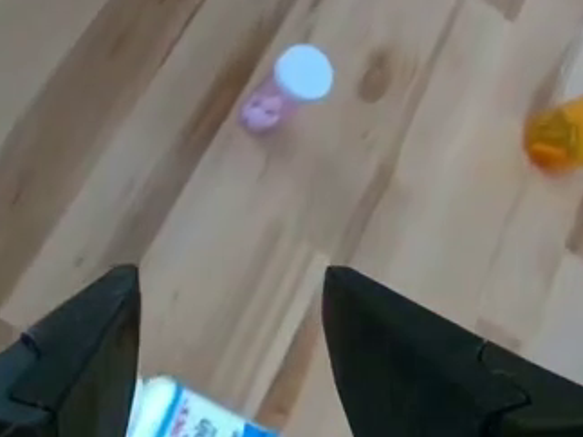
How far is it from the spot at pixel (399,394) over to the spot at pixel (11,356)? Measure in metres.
Around 0.050 m.

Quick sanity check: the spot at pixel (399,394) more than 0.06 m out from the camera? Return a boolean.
True

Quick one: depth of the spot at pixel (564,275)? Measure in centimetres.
Around 38.8 cm.

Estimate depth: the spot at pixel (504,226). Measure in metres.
Around 0.376 m.

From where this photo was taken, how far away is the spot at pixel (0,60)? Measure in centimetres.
Around 26.8 cm.

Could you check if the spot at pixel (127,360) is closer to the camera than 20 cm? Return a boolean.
True

